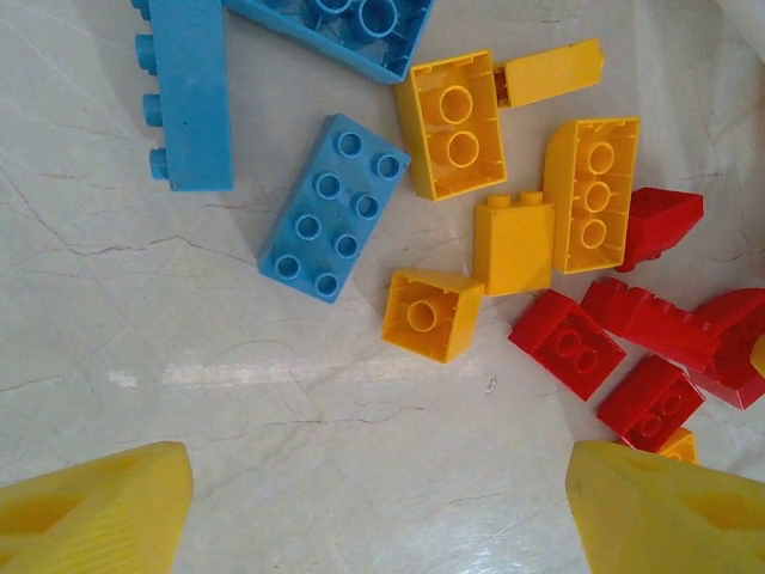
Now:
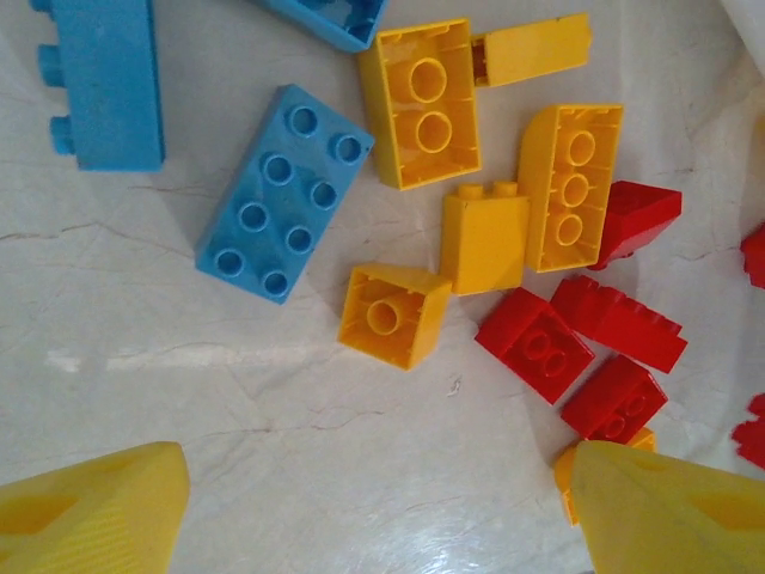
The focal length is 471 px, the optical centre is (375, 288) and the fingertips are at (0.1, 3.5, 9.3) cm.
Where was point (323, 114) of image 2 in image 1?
[366, 137]
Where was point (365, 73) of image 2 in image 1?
[401, 101]
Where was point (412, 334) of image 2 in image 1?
[448, 330]
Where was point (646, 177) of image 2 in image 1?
[671, 183]
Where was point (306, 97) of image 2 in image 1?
[351, 124]
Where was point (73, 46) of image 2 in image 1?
[169, 93]
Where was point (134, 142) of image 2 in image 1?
[214, 167]
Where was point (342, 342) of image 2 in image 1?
[385, 340]
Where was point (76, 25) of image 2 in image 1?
[172, 77]
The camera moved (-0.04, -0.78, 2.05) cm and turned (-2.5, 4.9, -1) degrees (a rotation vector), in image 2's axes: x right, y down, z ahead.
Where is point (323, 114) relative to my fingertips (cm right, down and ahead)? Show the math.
In image 1: (366, 137)
Lens distortion: small
Without the rotation = (366, 137) rotated by (2.5, -4.9, 1) degrees = (328, 113)
Disparity in x = 328 - 323 = 5 px, too small to triangulate
Estimated depth ≈ 14.2 cm
Right of the camera = (x - centre x) · depth / focal length = (323 - 375) · 14.2 / 471 = -1.6 cm
Down from the camera = (y - centre y) · depth / focal length = (114 - 288) · 14.2 / 471 = -5.2 cm
From the fingertips = (right, down, depth) - fingertips = (-1.6, -5.2, 14.2) - (0.1, 3.5, 9.3) = (-1.7, -8.7, 4.9) cm
If I closed now, would that point be between the fingertips? no
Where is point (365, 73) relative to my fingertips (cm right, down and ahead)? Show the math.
In image 1: (401, 101)
Lens distortion: small
Without the rotation = (401, 101) rotated by (2.5, -4.9, 1) degrees = (364, 77)
Disparity in y = 77 - 73 = 4 px, too small to triangulate
Estimated depth ≈ 15.2 cm
Right of the camera = (x - centre x) · depth / focal length = (365 - 375) · 15.2 / 471 = -0.3 cm
Down from the camera = (y - centre y) · depth / focal length = (73 - 288) · 15.2 / 471 = -6.9 cm
From the fingertips = (right, down, depth) - fingertips = (-0.3, -6.9, 15.2) - (0.1, 3.5, 9.3) = (-0.4, -10.4, 5.9) cm
If I closed now, would that point be between the fingertips? no
